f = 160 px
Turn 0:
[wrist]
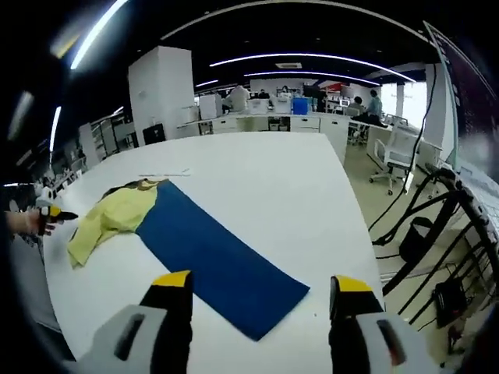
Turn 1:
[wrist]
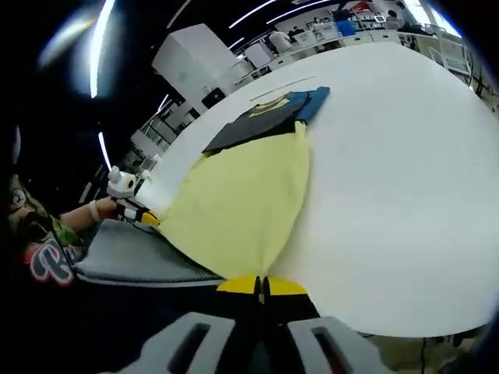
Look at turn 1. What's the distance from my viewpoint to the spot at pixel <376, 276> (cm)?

8.1

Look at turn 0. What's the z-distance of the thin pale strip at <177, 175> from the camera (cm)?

47.0

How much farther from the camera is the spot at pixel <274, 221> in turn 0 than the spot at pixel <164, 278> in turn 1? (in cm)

11.9

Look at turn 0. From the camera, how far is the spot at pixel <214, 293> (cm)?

16.3

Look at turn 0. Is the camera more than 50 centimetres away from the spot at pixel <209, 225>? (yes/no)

No.

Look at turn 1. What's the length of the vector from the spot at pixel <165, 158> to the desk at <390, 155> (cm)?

132.9

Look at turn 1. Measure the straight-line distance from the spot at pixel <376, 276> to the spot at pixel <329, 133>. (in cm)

18.1

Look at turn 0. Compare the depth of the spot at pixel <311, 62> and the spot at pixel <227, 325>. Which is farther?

spot at pixel <311, 62>

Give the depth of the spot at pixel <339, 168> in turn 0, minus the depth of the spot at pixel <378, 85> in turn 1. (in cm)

24.5

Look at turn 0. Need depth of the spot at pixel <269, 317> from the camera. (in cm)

13.7

